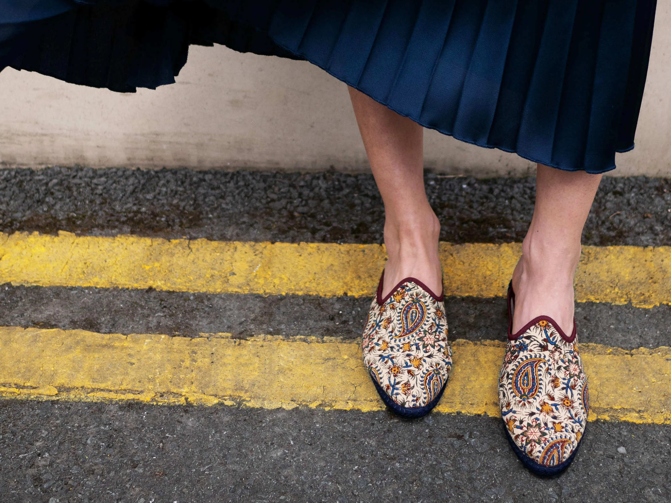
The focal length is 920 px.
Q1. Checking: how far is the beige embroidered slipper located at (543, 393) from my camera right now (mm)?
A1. 914

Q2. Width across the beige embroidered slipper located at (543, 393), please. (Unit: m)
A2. 0.088

